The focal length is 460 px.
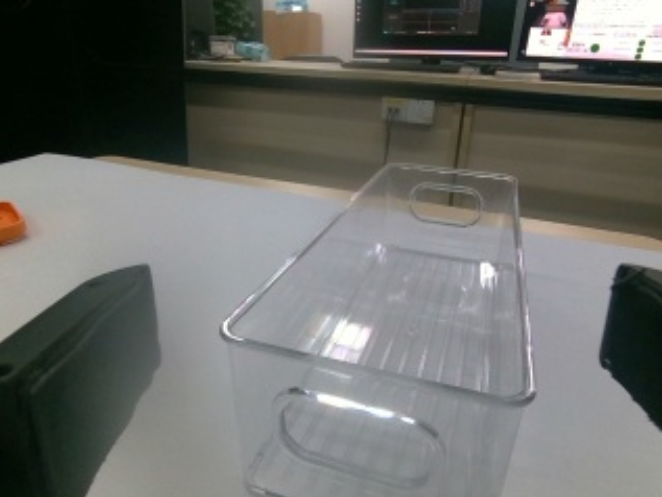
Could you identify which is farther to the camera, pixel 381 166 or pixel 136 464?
pixel 381 166

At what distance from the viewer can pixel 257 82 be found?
1.605 m

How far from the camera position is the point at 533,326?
292mm

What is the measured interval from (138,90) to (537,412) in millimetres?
1513

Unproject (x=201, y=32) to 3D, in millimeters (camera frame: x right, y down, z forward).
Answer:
(-611, -1023, 2143)

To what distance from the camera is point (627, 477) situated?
7.47 inches

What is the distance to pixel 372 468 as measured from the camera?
5.87 inches

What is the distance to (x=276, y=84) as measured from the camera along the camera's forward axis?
1595 mm

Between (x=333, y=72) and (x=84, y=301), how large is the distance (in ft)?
5.024

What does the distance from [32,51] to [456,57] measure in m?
1.445

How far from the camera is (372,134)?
1.573 meters

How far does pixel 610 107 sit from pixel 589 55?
54.0 centimetres

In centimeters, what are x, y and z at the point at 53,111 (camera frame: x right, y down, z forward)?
(-90.8, -44.8, 148.8)

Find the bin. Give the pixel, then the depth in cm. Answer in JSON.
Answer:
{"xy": [397, 312], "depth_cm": 30.0}

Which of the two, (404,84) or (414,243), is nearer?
(414,243)

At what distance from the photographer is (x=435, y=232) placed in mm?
381

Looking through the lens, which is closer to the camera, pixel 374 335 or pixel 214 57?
pixel 374 335

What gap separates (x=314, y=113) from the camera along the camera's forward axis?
1.619 meters
